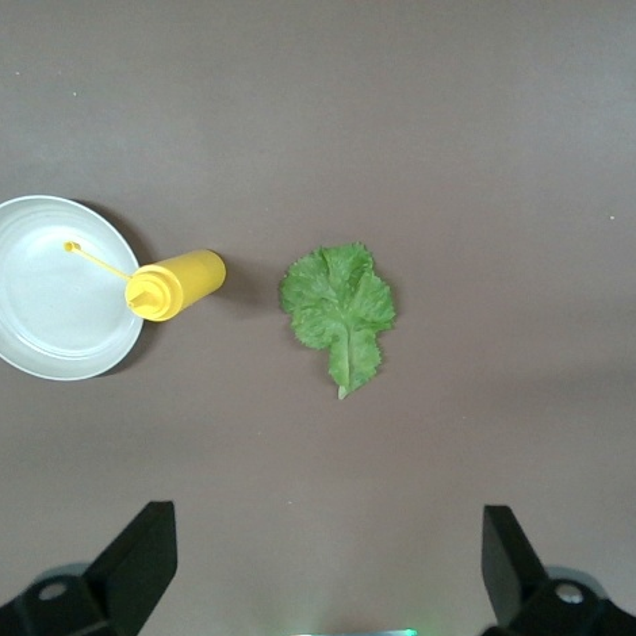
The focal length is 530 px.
Measured across, the green lettuce leaf at pixel (336,301) comes to 10.9 centimeters.
